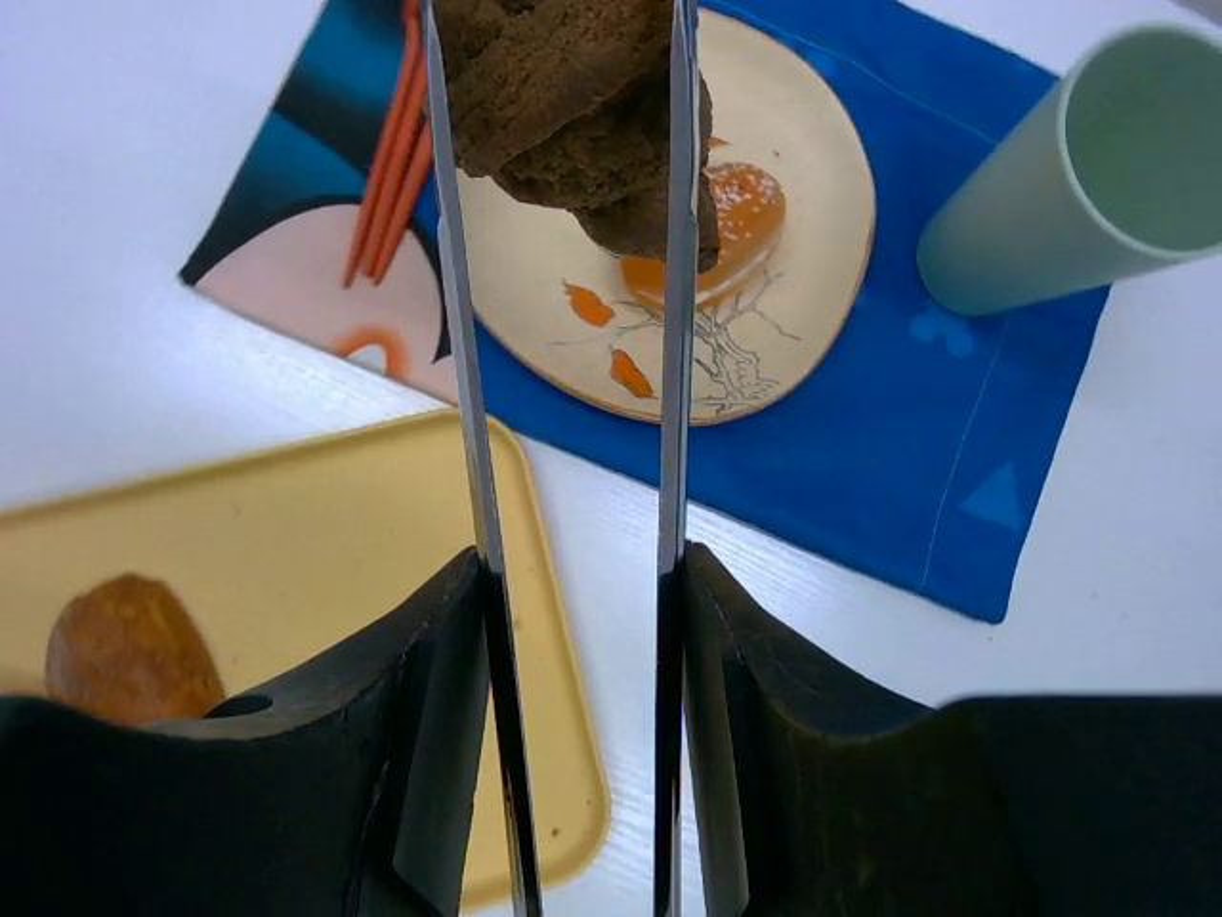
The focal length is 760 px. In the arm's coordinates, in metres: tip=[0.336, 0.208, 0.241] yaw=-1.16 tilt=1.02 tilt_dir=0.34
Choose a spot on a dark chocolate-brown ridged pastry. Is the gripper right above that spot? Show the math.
Dark chocolate-brown ridged pastry: pixel (573, 86)
Where the gripper would land: (554, 570)
Gap right in the picture ≈ -0.003 m
Gap up in the picture ≈ 0.097 m
Picture right, in the arm's axes = (cos(yaw), sin(yaw)) = (cos(-1.16), sin(-1.16)) = (0.399, -0.917)
Picture up, in the arm's axes = (-sin(yaw), cos(yaw)) = (0.917, 0.399)
Move = gap right × picture right + gap up × picture up = -0.003 × (0.399, -0.917) + 0.097 × (0.917, 0.399) = (0.088, 0.041) m
Goal = tip + move = (0.336, 0.208) + (0.088, 0.041) = (0.424, 0.249) m
Distance to move = √(0.088² + 0.041²) = 0.097 m
Lined up (within 0.02 m)? 0.097 ≥ 0.02, so no
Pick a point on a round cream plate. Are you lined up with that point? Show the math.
Round cream plate: pixel (812, 249)
Where the gripper would land: (554, 570)
Gap right in the picture ≈ 0.124 m
Gap up in the picture ≈ 0.152 m
Picture right, in the arm's axes = (cos(yaw), sin(yaw)) = (cos(-1.16), sin(-1.16)) = (0.399, -0.917)
Picture up, in the arm's axes = (-sin(yaw), cos(yaw)) = (0.917, 0.399)
Move = gap right × picture right + gap up × picture up = 0.124 × (0.399, -0.917) + 0.152 × (0.917, 0.399) = (0.189, -0.053) m
Goal = tip + move = (0.336, 0.208) + (0.189, -0.053) = (0.525, 0.155) m
Distance to move = √(0.189² + (-0.053)²) = 0.196 m
Lined up (within 0.02 m)? 0.196 ≥ 0.02, so no
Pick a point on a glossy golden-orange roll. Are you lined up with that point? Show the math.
Glossy golden-orange roll: pixel (745, 207)
Where the gripper would land: (554, 570)
Gap right in the picture ≈ 0.080 m
Gap up in the picture ≈ 0.153 m
Picture right, in the arm's axes = (cos(yaw), sin(yaw)) = (cos(-1.16), sin(-1.16)) = (0.399, -0.917)
Picture up, in the arm's axes = (-sin(yaw), cos(yaw)) = (0.917, 0.399)
Move = gap right × picture right + gap up × picture up = 0.080 × (0.399, -0.917) + 0.153 × (0.917, 0.399) = (0.172, -0.012) m
Goal = tip + move = (0.336, 0.208) + (0.172, -0.012) = (0.508, 0.196) m
Distance to move = √(0.172² + (-0.012)²) = 0.172 m
Lined up (within 0.02 m)? 0.172 ≥ 0.02, so no
